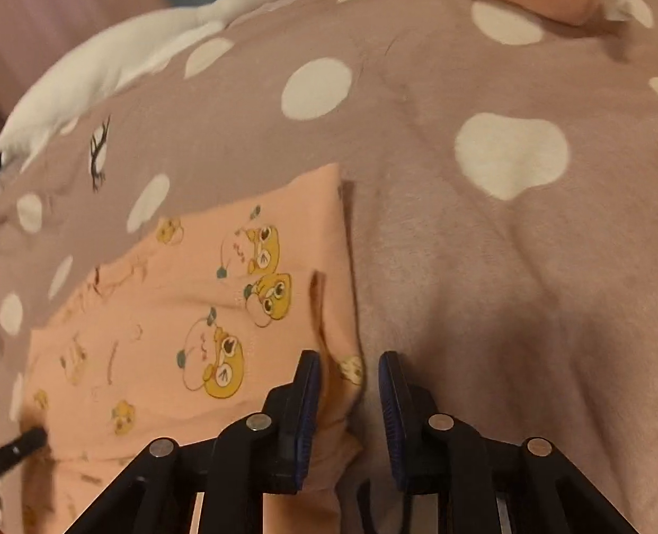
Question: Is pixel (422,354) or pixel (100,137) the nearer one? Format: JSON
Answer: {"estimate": "pixel (422,354)"}

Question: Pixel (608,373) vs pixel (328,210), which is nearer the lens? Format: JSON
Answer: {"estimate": "pixel (608,373)"}

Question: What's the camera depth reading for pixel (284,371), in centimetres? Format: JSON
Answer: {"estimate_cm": 12.7}

